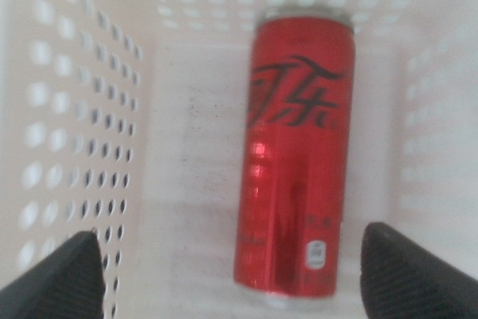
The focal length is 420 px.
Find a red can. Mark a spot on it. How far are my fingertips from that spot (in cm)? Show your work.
Where the fingertips would meet: at (235, 254), depth ≈ 11.9 cm
Red can: at (304, 49), depth ≈ 21.4 cm
Forward = object depth - fingertip depth = 21.4 - 11.9 = 9.5 cm
Right of the fingertips ≈ 3.8 cm
Down from the fingertips ≈ -8.0 cm
Distance = sqrt(forward^2 + right^2 + down^2) = sqrt(9.5^2 + 3.8^2 + (-8.0)^2) = 13.0 cm
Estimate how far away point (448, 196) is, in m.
0.195
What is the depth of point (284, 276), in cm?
20.5
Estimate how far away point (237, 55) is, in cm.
25.9
